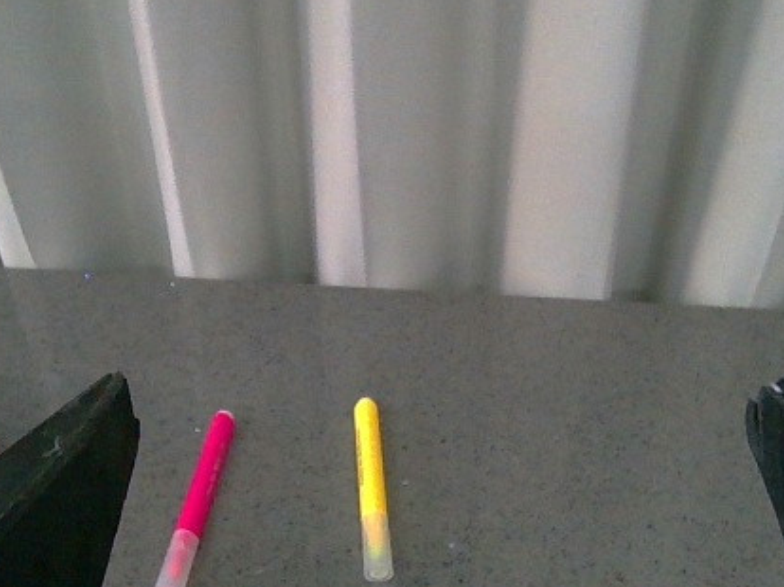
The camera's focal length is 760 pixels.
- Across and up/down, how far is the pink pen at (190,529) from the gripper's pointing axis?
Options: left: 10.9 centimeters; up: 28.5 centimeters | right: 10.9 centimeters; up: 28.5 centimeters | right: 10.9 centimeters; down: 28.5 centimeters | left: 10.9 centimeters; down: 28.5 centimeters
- left: 10.9 centimeters; down: 28.5 centimeters
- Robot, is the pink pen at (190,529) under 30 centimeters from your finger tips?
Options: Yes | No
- No
